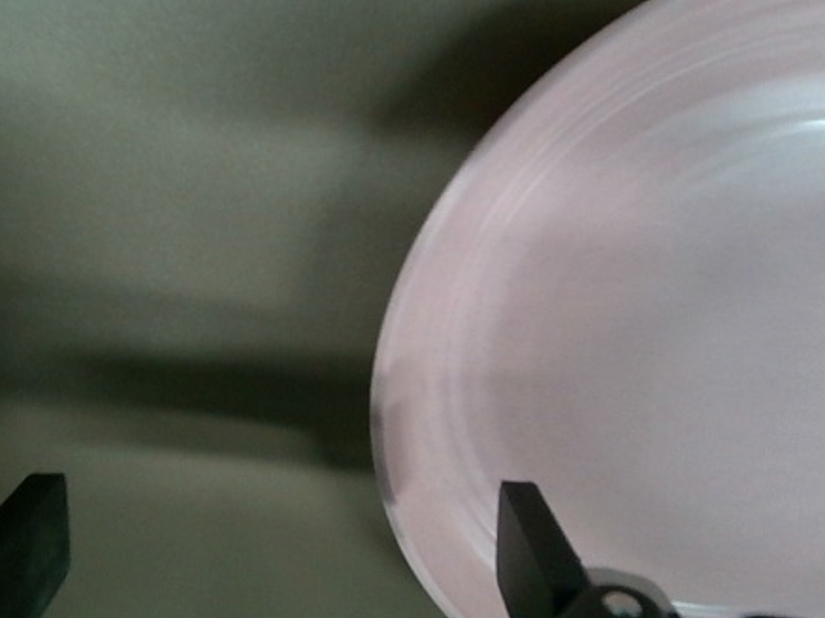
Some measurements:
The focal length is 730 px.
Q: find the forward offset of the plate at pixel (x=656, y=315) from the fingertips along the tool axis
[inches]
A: 0.5
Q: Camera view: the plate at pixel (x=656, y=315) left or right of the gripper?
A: right
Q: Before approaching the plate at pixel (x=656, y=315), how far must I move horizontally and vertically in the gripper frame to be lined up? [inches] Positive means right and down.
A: 3.5, -1.7
